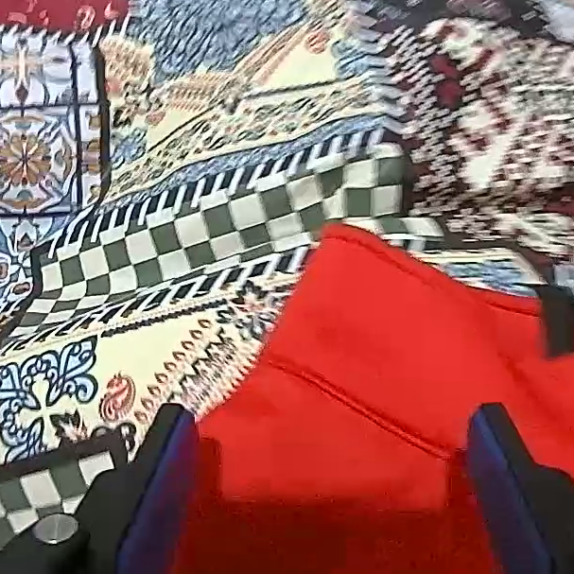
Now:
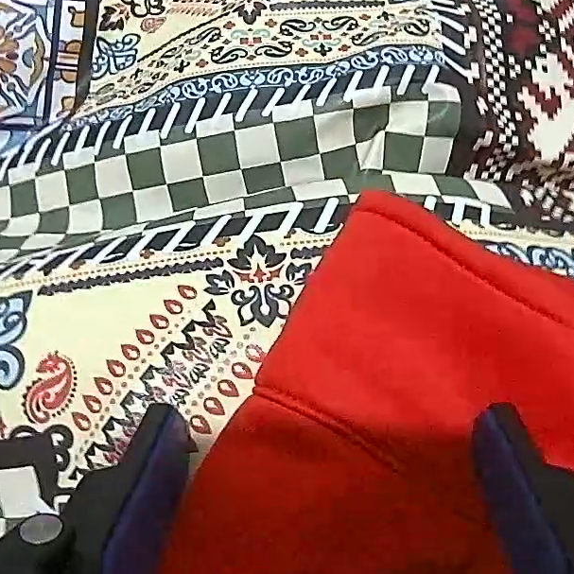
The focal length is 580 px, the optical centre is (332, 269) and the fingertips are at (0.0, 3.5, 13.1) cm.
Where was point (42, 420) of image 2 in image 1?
[113, 420]
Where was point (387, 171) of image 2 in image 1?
[346, 218]
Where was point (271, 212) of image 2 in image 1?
[259, 262]
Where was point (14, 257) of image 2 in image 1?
[75, 315]
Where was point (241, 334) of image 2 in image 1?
[243, 347]
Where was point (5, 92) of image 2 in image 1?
[44, 187]
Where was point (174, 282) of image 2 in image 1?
[195, 318]
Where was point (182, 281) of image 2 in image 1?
[200, 317]
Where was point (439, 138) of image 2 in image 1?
[386, 186]
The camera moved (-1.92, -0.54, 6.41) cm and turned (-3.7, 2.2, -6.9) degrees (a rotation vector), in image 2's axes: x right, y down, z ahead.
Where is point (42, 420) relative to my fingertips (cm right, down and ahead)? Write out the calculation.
Match in image 1: (113, 420)
Lens distortion: large, but it mostly cancels out here
With the camera's turn undone = (113, 420) rotated by (3.7, -2.2, 6.9) degrees = (76, 354)
Disparity in y = 354 - 420 = -66 px
Pixels from centre = 354 - 269 = 85 px
Depth = (focal length * move down - pixels from centre * move ahead) / disparity = (580 * (-0.54) - 85 * 6.41) / (-66) = (-313.2 - 544.85) / (-66) = -858.05 / (-66) = 13.0 cm
Right of the camera ~ -7.3 cm
Down from the camera ~ 3.8 cm
From the fingertips = (right, down, depth) - fingertips = (-7.3, 3.8, 13.0) - (0.0, 3.5, 13.1) = (-7.3, 0.3, -0.1) cm
Between the fingers? no
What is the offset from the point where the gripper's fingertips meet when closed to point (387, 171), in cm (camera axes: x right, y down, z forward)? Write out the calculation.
Match in image 1: (346, 218)
Lens distortion: small
With the camera's turn undone = (346, 218) rotated by (3.7, -2.2, 6.9) degrees = (332, 181)
Disparity in x = 332 - 387 = -55 px
Pixels from centre = 332 - 332 = 0 px
Depth = (focal length * move right - pixels from centre * move ahead) / disparity = (580 * (-1.92) - 0 * 6.41) / (-55) = (-1113.6 - 0) / (-55) = -1113.6 / (-55) = 20.2 cm
Right of the camera = (x - centre x) * depth / focal length = (387 - 332) * 20.2 / 580 = 1.9 cm
Down from the camera = (y - centre y) * depth / focal length = (171 - 269) * 20.2 / 580 = -3.4 cm
From the fingertips = (right, down, depth) - fingertips = (1.9, -3.4, 20.2) - (0.0, 3.5, 13.1) = (1.9, -6.9, 7.1) cm
Between the fingers? no
